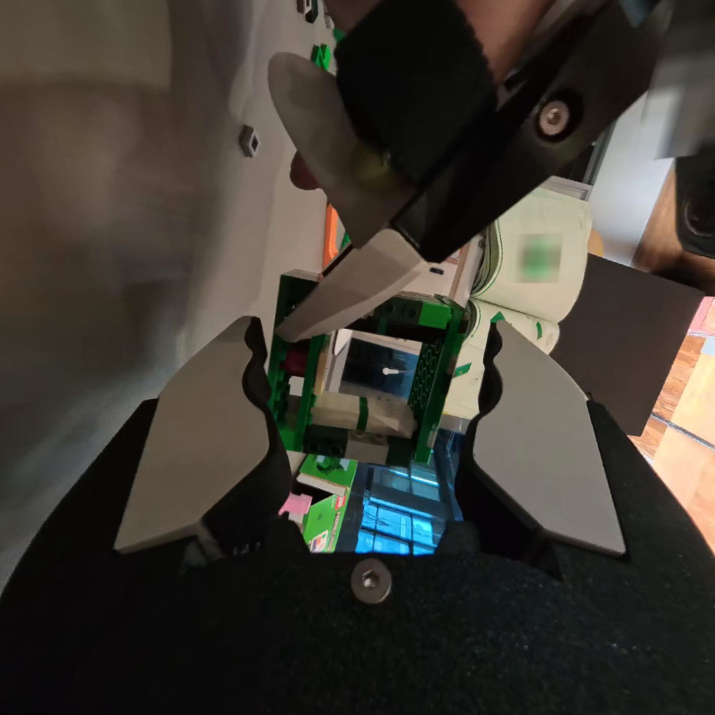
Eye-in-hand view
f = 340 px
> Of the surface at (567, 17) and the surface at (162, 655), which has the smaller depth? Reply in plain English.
For the surface at (567, 17) versus the surface at (162, 655), closer to the camera is the surface at (162, 655).
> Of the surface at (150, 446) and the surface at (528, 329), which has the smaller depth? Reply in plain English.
For the surface at (150, 446) versus the surface at (528, 329), closer to the camera is the surface at (150, 446).
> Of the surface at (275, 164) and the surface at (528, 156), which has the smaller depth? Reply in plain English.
For the surface at (275, 164) versus the surface at (528, 156), closer to the camera is the surface at (528, 156).
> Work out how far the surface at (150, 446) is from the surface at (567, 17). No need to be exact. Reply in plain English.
The Euclidean distance from the surface at (150, 446) to the surface at (567, 17) measures 5 inches.
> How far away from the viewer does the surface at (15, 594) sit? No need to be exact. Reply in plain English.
The distance from the camera to the surface at (15, 594) is 2 inches.
